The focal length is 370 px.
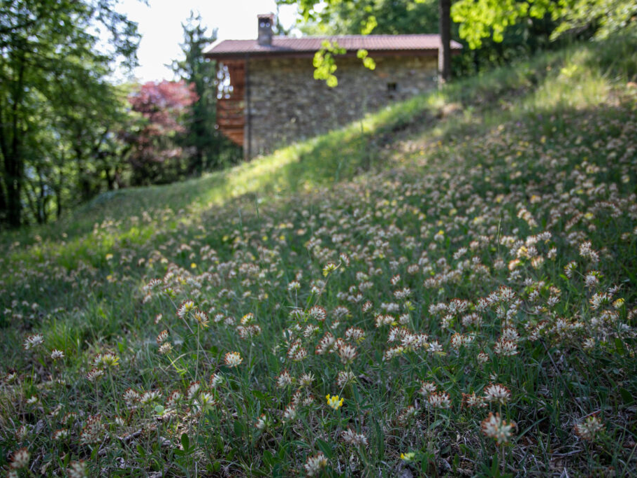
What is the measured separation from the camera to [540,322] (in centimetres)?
178

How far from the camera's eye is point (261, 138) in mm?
16721

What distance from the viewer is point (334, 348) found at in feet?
5.12

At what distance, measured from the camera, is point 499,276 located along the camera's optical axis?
2.44m

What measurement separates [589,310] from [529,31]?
97.5ft

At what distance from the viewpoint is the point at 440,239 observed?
2984mm

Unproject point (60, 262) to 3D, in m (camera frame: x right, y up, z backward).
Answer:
(-3.25, -0.29, -4.56)

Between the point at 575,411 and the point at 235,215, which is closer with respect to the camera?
the point at 575,411

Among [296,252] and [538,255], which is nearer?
[538,255]

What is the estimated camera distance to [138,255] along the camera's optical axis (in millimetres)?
4614

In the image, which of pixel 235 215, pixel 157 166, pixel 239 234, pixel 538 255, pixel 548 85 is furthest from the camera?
pixel 157 166

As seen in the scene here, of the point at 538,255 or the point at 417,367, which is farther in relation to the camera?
the point at 538,255

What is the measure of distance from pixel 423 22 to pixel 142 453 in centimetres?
2996

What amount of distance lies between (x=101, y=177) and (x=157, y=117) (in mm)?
5404

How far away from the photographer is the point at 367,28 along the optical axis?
6.04m

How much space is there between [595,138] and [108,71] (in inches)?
511

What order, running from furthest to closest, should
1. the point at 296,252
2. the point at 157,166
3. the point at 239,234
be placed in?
the point at 157,166 > the point at 239,234 > the point at 296,252

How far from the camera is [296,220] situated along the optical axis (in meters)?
4.90

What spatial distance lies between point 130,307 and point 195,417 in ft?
5.66

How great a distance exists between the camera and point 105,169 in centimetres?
2187

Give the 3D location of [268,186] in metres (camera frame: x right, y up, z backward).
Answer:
(-1.04, 1.09, -7.75)

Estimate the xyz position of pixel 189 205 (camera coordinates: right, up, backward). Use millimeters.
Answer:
(-2795, 723, -7939)

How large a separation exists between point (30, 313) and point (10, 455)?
218 cm
